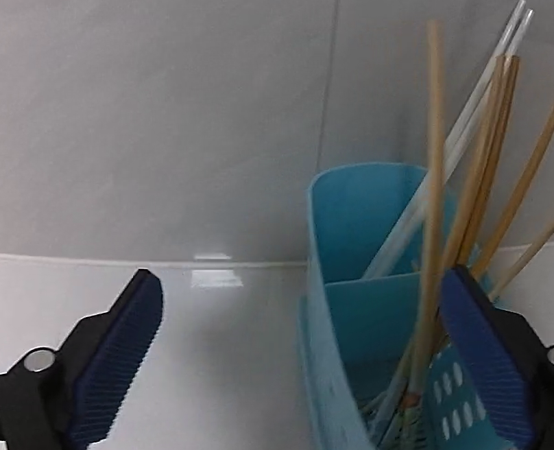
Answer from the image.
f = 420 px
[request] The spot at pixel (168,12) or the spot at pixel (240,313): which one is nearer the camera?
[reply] the spot at pixel (168,12)
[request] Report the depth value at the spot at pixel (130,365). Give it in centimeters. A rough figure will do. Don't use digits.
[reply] nine centimetres
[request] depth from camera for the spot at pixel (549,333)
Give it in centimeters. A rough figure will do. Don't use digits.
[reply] twenty-nine centimetres
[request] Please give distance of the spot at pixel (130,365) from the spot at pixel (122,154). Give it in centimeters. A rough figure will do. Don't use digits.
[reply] nineteen centimetres
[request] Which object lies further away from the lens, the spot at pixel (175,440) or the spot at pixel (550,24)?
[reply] the spot at pixel (175,440)
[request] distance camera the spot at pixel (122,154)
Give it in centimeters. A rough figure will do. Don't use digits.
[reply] twenty-five centimetres
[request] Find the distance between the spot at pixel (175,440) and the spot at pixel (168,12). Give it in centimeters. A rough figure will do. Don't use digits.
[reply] twenty-five centimetres
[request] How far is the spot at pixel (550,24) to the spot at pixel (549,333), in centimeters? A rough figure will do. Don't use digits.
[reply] twenty-four centimetres
